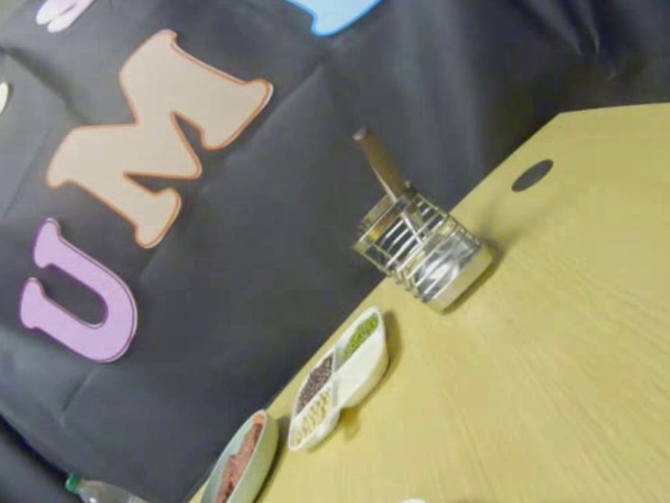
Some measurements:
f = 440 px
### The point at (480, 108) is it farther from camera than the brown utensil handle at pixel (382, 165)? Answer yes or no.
Yes

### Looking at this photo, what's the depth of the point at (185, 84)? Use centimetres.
70.2 centimetres

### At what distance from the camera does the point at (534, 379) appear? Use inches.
7.9 inches

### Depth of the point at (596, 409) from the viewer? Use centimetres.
14.9 centimetres

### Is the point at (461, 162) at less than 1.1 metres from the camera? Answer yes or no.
Yes

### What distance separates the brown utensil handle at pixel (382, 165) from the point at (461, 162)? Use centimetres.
38.1 centimetres

